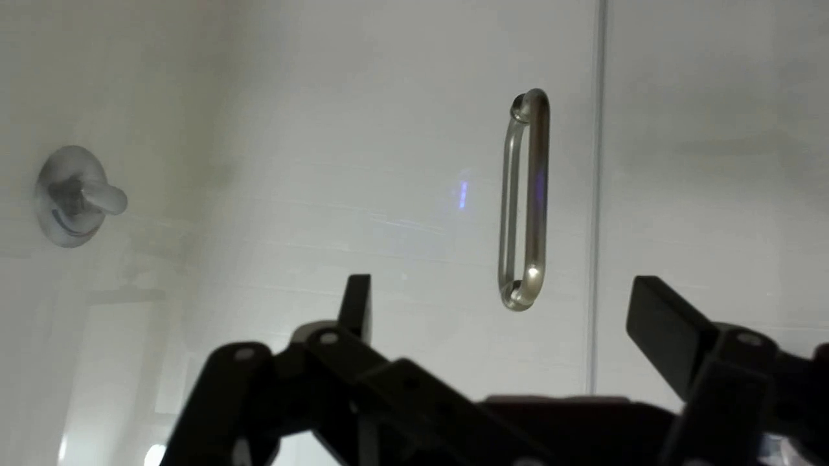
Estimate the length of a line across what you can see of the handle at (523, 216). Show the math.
Real size ≈ 22.3 cm
Edge pixels: (519, 311), (529, 89)
Size in pixels = √((529 − 519)² + (311 − 89)²) = 222 px
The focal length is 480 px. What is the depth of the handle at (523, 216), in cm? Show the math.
Depth = focal length × real size ÷ size in pixels = 480 × 22.3 ÷ 222 = 48.2 cm
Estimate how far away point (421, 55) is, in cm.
117.6
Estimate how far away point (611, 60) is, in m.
1.163
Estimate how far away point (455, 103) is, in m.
1.167
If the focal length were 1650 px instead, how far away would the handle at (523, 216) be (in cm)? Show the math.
Depth = focal length × real size ÷ size in pixels = 1650 × 22.3 ÷ 222 = 165.7 cm
